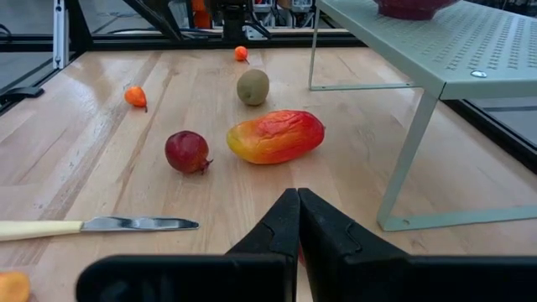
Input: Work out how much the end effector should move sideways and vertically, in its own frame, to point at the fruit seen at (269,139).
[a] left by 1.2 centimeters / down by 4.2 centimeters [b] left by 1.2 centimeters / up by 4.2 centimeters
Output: a
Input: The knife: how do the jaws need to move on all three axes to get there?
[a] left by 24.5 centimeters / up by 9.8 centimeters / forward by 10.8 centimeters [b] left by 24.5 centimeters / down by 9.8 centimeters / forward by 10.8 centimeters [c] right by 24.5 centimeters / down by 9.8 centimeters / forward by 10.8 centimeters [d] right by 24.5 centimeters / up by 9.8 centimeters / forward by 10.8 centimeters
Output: b
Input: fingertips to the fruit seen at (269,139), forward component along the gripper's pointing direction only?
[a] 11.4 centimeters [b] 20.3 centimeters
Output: b
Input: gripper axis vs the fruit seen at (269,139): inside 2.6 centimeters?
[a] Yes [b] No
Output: b
